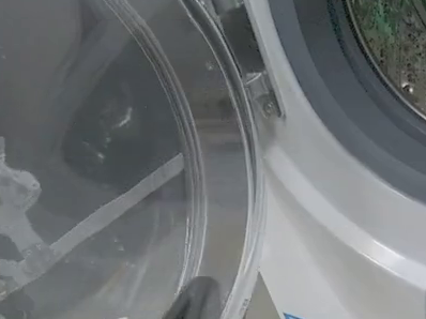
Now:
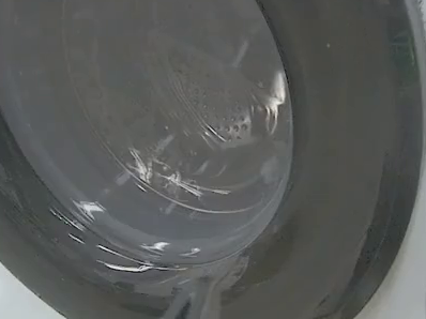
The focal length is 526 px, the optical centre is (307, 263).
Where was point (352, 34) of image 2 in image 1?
out of view
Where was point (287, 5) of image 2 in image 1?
out of view
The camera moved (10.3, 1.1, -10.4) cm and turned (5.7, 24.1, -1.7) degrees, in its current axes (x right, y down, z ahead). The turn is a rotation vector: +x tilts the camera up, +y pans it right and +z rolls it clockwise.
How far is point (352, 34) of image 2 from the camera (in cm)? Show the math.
Match in image 1: out of view, so can't triangulate
Estimated depth ~ 30.8 cm
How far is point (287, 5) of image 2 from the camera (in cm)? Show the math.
Match in image 1: out of view, so can't triangulate
Estimated depth ~ 32.4 cm
